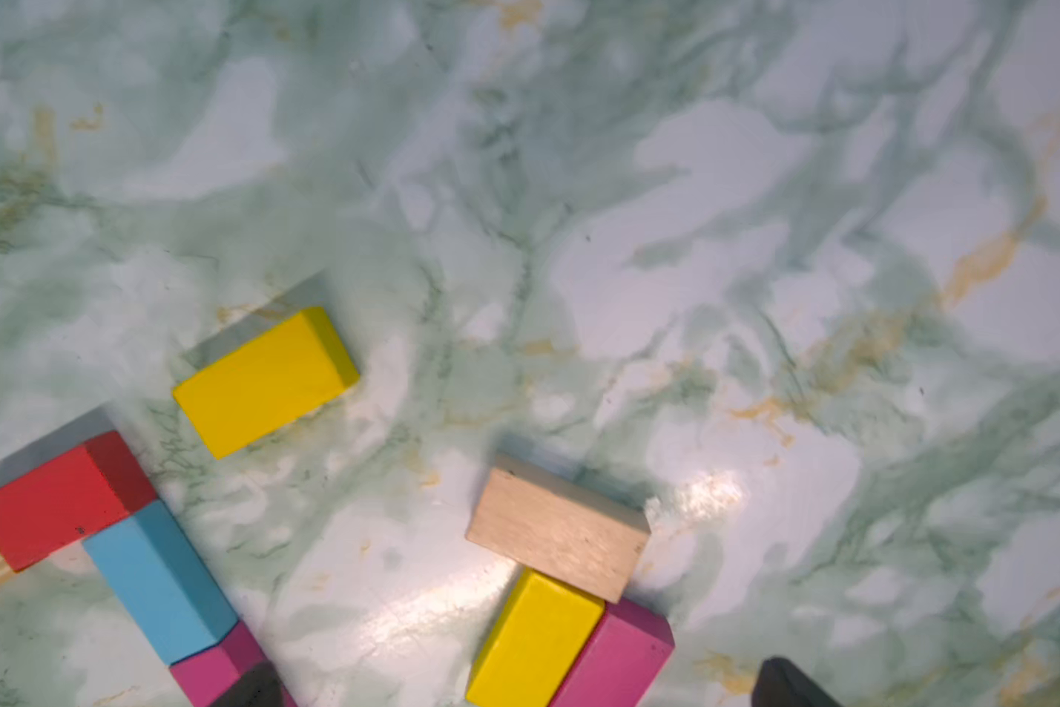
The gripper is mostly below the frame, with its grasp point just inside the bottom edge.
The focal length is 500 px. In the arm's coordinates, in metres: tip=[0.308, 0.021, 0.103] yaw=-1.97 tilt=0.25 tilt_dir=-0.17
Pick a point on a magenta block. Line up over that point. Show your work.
Magenta block: pixel (629, 648)
Where the gripper would land: (521, 507)
Offset right in the picture ≈ 0.041 m
Offset up in the picture ≈ -0.051 m
Picture right, in the arm's axes = (cos(yaw), sin(yaw)) = (cos(-1.97), sin(-1.97)) = (-0.389, -0.921)
Picture up, in the arm's axes = (-sin(yaw), cos(yaw)) = (0.921, -0.389)
Move = offset right * picture right + offset up * picture up = 0.041 * (-0.389, -0.921) + (-0.051) * (0.921, -0.389) = (-0.063, -0.018) m
Goal = tip + move = (0.308, 0.021) + (-0.063, -0.018) = (0.245, 0.003) m
Distance to move = sqrt((-0.063)^2 + (-0.018)^2) = 0.066 m
Lined up before moving (within 0.02 m)? 0.066 >= 0.02, so no
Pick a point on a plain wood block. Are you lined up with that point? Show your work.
Plain wood block: pixel (545, 521)
Where the gripper would land: (521, 507)
Offset right in the picture ≈ 0.009 m
Offset up in the picture ≈ -0.005 m
Picture right, in the arm's axes = (cos(yaw), sin(yaw)) = (cos(-1.97), sin(-1.97)) = (-0.389, -0.921)
Picture up, in the arm's axes = (-sin(yaw), cos(yaw)) = (0.921, -0.389)
Move = offset right * picture right + offset up * picture up = 0.009 * (-0.389, -0.921) + (-0.005) * (0.921, -0.389) = (-0.008, -0.006) m
Goal = tip + move = (0.308, 0.021) + (-0.008, -0.006) = (0.300, 0.015) m
Distance to move = sqrt((-0.008)^2 + (-0.006)^2) = 0.010 m
Lined up (within 0.02 m)? 0.010 < 0.02, so yes
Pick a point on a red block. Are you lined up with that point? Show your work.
Red block: pixel (90, 487)
Where the gripper would land: (521, 507)
Offset right in the picture ≈ -0.161 m
Offset up in the picture ≈ 0.001 m
Picture right, in the arm's axes = (cos(yaw), sin(yaw)) = (cos(-1.97), sin(-1.97)) = (-0.389, -0.921)
Picture up, in the arm's axes = (-sin(yaw), cos(yaw)) = (0.921, -0.389)
Move = offset right * picture right + offset up * picture up = -0.161 * (-0.389, -0.921) + 0.001 * (0.921, -0.389) = (0.064, 0.148) m
Goal = tip + move = (0.308, 0.021) + (0.064, 0.148) = (0.372, 0.169) m
Distance to move = sqrt(0.064^2 + 0.148^2) = 0.161 m
Lined up (within 0.02 m)? 0.161 >= 0.02, so no
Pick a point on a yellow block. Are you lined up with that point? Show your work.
Yellow block: pixel (293, 370)
Where the gripper would land: (521, 507)
Offset right in the picture ≈ -0.077 m
Offset up in the picture ≈ 0.044 m
Picture right, in the arm's axes = (cos(yaw), sin(yaw)) = (cos(-1.97), sin(-1.97)) = (-0.389, -0.921)
Picture up, in the arm's axes = (-sin(yaw), cos(yaw)) = (0.921, -0.389)
Move = offset right * picture right + offset up * picture up = -0.077 * (-0.389, -0.921) + 0.044 * (0.921, -0.389) = (0.070, 0.054) m
Goal = tip + move = (0.308, 0.021) + (0.070, 0.054) = (0.378, 0.075) m
Distance to move = sqrt(0.070^2 + 0.054^2) = 0.088 m
Lined up (within 0.02 m)? 0.088 >= 0.02, so no
